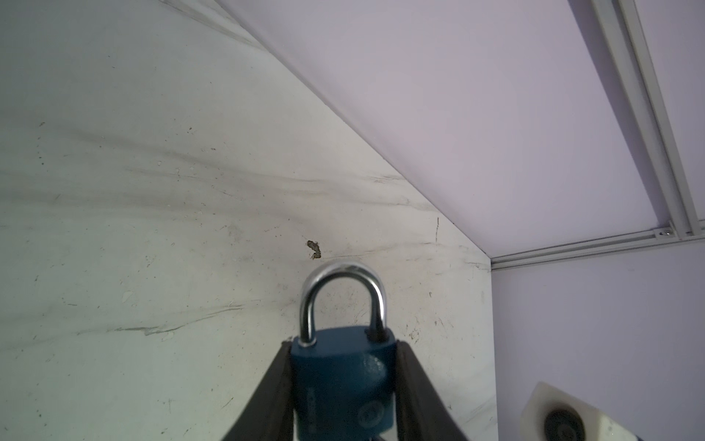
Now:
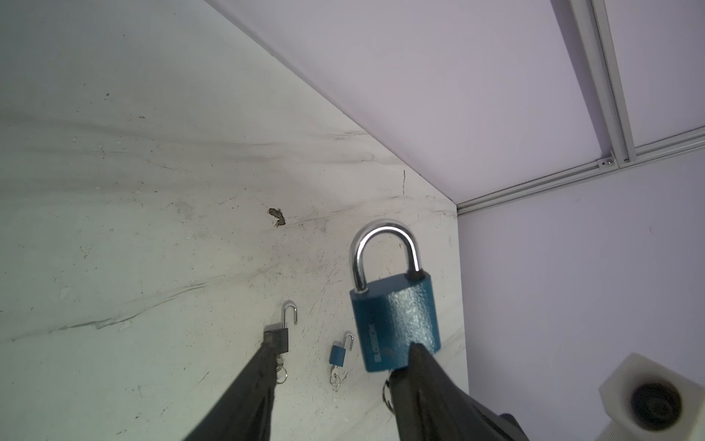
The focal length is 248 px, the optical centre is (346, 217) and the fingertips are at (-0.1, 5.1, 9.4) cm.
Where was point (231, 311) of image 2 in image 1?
[262, 338]
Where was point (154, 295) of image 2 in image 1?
[197, 310]
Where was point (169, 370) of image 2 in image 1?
[199, 388]
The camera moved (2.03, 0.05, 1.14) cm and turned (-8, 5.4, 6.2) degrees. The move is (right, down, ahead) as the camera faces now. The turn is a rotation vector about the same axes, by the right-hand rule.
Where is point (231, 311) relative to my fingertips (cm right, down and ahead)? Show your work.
In image 1: (262, 338)
Lens distortion: small, but non-square pixels can throw off triangulation
Estimated depth ≈ 31.0 cm
Right of the camera ≈ -14.3 cm
Down from the camera ≈ 11.0 cm
Offset = (right, down, depth) − fingertips = (-14.3, 11.0, 31.0) − (-0.1, 5.1, 9.4) = (-14.2, 5.9, 21.6) cm
Between the fingers? no
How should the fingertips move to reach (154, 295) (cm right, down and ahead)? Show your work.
In image 1: (197, 310)
Lens distortion: small
Corrected for the turn = (197, 310) rotated by (8, -5.4, -6.2) degrees = (181, 293)
Shift in x = 181 − 154 = 27 px
Pixels from centre = 181 − 346 = -165 px
Depth = (focal length × move right − pixels from centre × move ahead) / shift = (248 × 2.03 − (-165) × 1.14) / 27 = (503.44 − (-188.1)) / 27 = 691.54 / 27 = 25.6 cm
Right of the camera ≈ -19.8 cm
Down from the camera ≈ 7.6 cm
Offset = (right, down, depth) − fingertips = (-19.8, 7.6, 25.6) − (-0.1, 5.1, 9.4) = (-19.7, 2.5, 16.2) cm
Between the fingers? no
